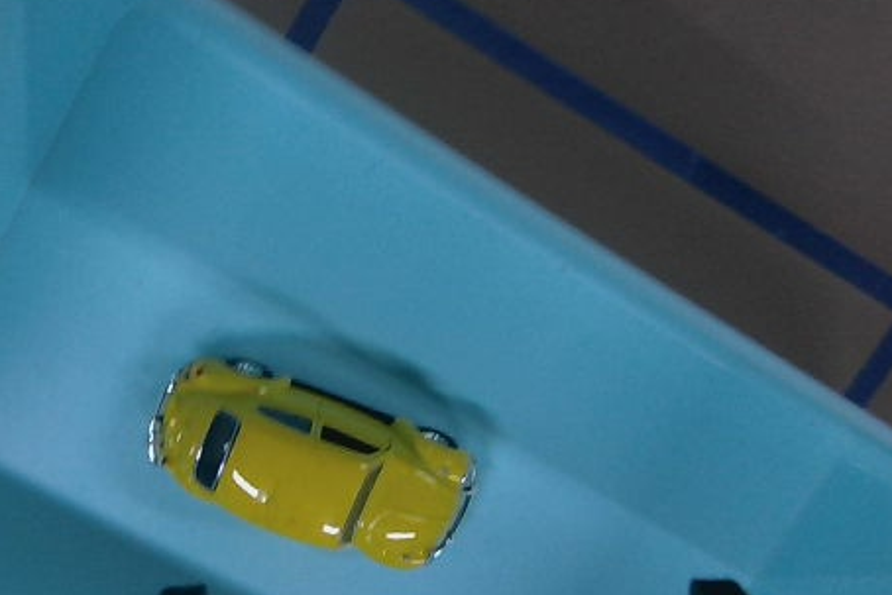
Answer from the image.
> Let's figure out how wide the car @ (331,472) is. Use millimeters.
Approximately 48mm.
